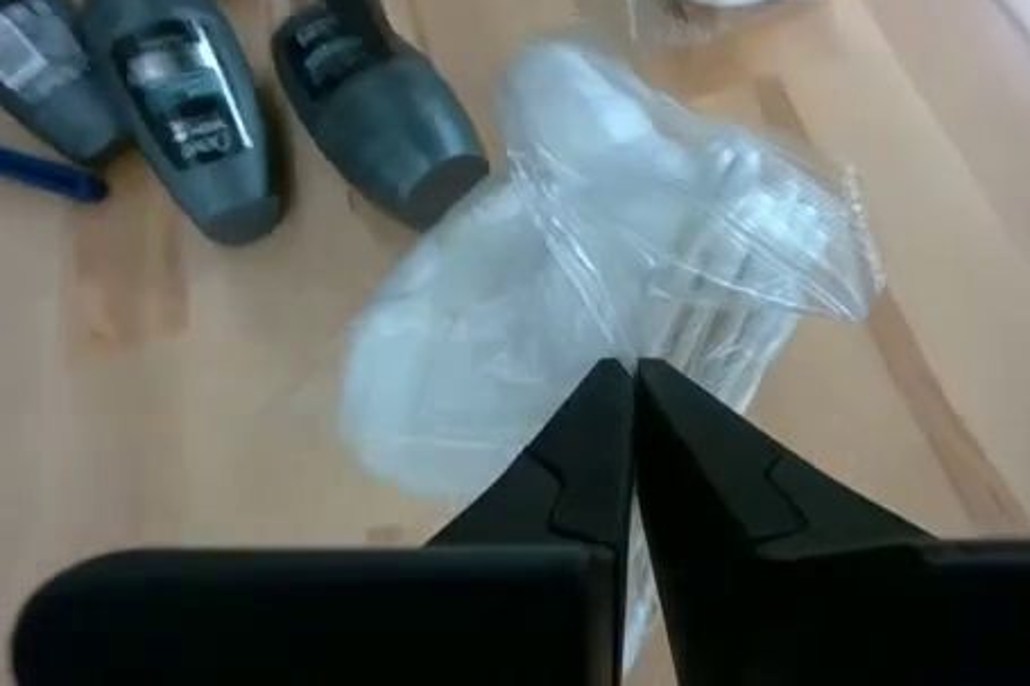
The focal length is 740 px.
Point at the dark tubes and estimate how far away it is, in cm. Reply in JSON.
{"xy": [173, 87], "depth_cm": 23.9}
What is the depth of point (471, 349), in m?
0.13
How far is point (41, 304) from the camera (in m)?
0.25
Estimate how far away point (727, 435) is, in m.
0.08
